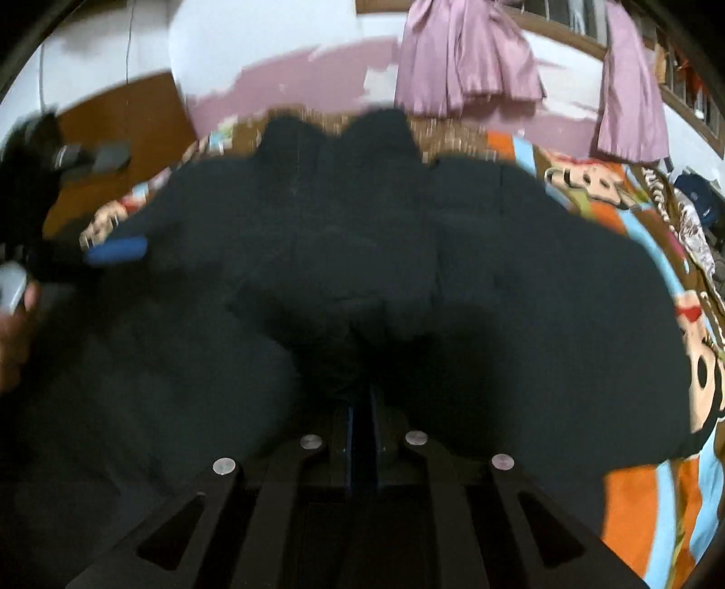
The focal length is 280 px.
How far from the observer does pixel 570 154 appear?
25.89 inches

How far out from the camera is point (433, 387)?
0.122 m

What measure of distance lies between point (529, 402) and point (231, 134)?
885 mm

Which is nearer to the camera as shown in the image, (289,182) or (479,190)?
(479,190)

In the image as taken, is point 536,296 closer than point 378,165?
Yes

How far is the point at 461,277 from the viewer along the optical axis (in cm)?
15.8

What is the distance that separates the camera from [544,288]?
15.1 cm

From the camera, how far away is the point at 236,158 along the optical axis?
0.313m

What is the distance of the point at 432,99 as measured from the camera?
660 millimetres

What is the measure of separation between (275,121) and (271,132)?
19 mm

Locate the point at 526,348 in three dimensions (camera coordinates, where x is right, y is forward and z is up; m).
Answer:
(0.089, 0.128, -0.019)

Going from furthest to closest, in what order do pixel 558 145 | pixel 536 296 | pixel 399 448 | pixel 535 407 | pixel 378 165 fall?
1. pixel 558 145
2. pixel 378 165
3. pixel 536 296
4. pixel 535 407
5. pixel 399 448

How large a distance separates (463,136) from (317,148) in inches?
17.77

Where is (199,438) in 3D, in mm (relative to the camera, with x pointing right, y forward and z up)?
(-84, 119, -66)

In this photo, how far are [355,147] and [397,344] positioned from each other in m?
0.255

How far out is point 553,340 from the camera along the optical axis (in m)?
0.130

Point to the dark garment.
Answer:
(385, 280)

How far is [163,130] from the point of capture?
743mm
